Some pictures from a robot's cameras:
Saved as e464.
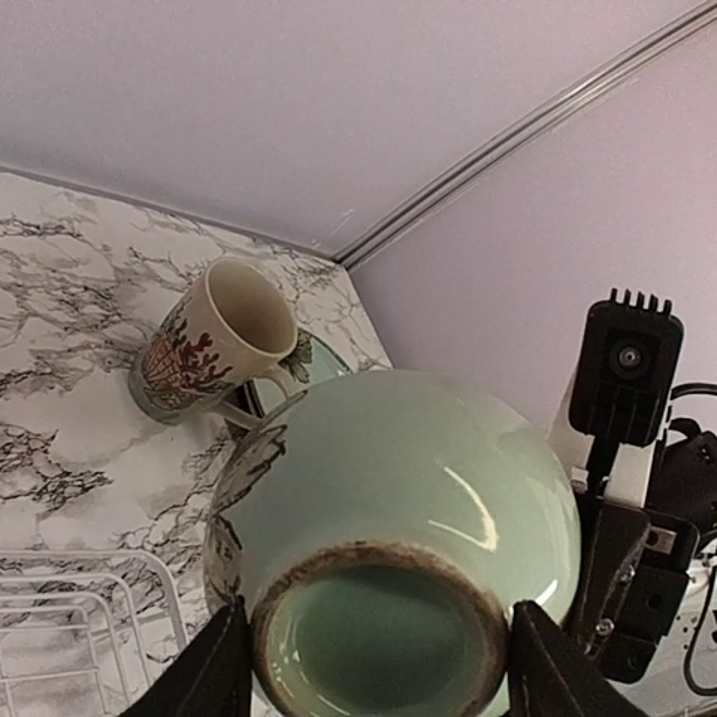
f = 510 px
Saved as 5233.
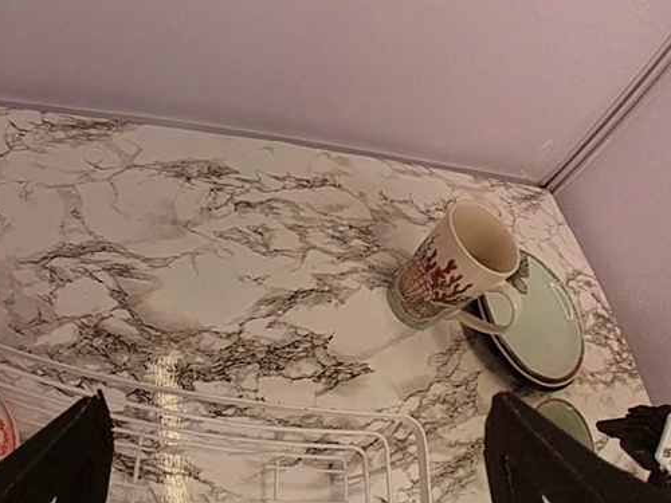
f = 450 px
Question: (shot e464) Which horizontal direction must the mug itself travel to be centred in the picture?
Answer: Right.

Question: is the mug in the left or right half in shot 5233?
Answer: Right.

